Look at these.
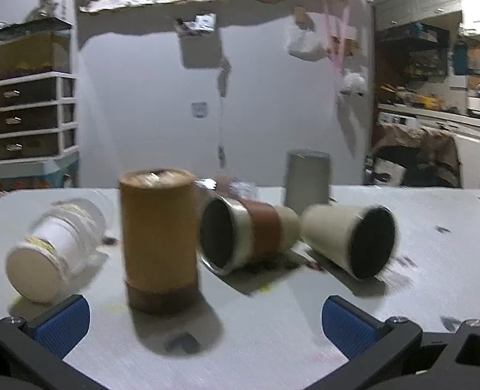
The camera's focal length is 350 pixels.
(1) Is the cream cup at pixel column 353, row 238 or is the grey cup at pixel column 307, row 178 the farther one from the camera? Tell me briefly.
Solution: The grey cup is more distant.
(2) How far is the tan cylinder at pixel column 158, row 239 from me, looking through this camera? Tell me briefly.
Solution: Maybe 28.4 centimeters.
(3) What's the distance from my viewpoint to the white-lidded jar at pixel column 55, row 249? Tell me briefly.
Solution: Estimated at 29.8 centimeters.
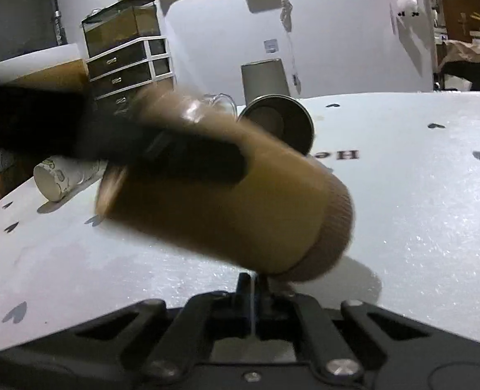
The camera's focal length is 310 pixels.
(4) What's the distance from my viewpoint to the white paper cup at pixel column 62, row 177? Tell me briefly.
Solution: Around 40.5 centimeters.
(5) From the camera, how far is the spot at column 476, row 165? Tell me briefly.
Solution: About 25.2 centimeters from the camera.
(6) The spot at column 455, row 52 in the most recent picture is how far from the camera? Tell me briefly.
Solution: It's 89.6 centimeters away.
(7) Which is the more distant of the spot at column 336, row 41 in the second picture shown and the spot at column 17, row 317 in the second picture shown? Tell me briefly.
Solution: The spot at column 336, row 41 in the second picture shown is further away.
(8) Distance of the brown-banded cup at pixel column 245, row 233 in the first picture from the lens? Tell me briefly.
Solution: 35.3 centimeters.
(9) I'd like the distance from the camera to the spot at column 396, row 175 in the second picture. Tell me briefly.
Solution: I'd say 27.1 centimeters.
